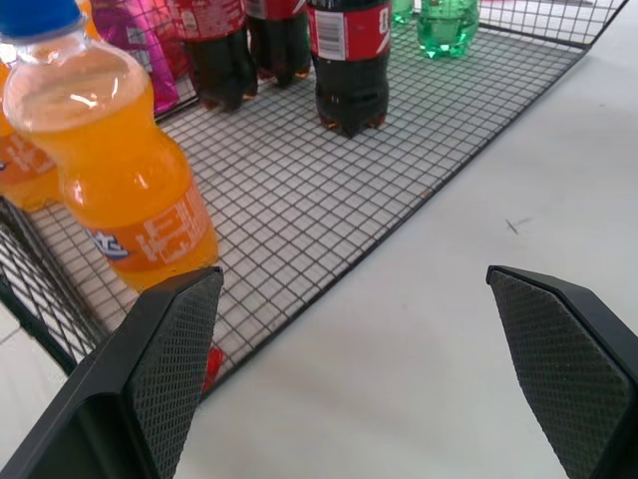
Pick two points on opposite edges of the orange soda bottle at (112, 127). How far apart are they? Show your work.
Real size: about 4.8 cm
Edge pixels: (58, 164), (152, 101)
Size in the image = sqrt((152 - 58)^2 + (164 - 101)^2) = 113 px
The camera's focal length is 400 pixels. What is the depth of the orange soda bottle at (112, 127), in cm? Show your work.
Distance from the camera = focal length * real size / size in the image = 400 * 4.8 / 113 = 17.0 cm
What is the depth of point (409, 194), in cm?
27.2
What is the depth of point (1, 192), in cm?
28.2
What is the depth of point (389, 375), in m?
0.184
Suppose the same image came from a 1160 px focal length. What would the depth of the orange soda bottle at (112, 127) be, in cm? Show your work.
Distance from the camera = focal length * real size / size in the image = 1160 * 4.8 / 113 = 49.3 cm
